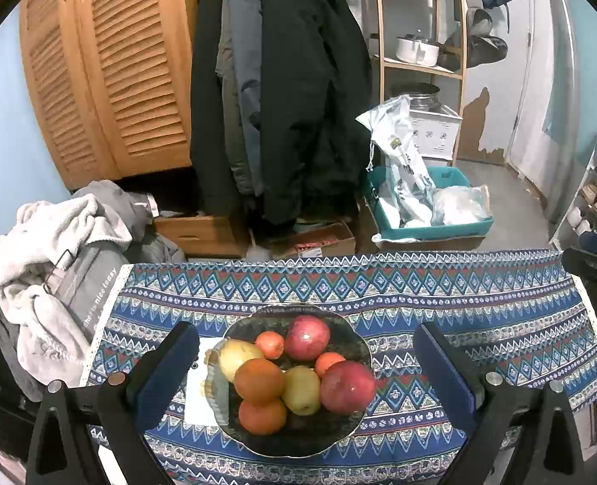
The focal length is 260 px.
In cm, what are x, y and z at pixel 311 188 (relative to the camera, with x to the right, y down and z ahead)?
(3.6, -15.3, 73.2)

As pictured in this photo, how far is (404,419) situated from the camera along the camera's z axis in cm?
27.4

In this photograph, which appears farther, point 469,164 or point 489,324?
point 469,164

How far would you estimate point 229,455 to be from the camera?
0.262m

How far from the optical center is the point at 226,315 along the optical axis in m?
0.452

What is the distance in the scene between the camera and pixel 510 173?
142.2cm

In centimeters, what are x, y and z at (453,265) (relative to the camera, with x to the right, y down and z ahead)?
(31.5, 4.5, 45.9)

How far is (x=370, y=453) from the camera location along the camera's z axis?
0.256 metres

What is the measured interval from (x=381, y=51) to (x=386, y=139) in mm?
333

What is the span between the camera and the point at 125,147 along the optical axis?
2.178 feet

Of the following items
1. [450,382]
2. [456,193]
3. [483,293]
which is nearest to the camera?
[450,382]

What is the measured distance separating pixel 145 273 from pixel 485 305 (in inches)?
28.24

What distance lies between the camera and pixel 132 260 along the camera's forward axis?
2.417 feet

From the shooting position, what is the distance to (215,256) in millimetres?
1003

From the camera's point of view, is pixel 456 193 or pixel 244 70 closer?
pixel 244 70

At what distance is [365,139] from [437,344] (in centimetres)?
60.3

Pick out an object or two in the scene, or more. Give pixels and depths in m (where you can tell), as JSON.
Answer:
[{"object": "patterned tablecloth", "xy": [497, 322], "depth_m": 0.379}, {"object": "dark glass bowl", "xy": [349, 432]}, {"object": "teal bin", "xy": [433, 211], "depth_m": 0.639}, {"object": "white paper", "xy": [198, 398], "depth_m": 0.333}]

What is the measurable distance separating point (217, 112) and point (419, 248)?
0.601 meters
